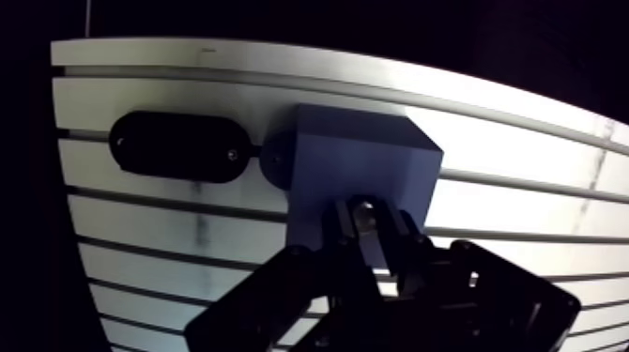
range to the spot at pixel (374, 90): 23.4 centimeters
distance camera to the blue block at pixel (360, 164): 17.5 centimeters
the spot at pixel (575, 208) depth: 27.3 centimeters
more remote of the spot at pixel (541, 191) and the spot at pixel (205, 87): the spot at pixel (541, 191)
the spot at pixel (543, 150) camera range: 24.9 centimeters
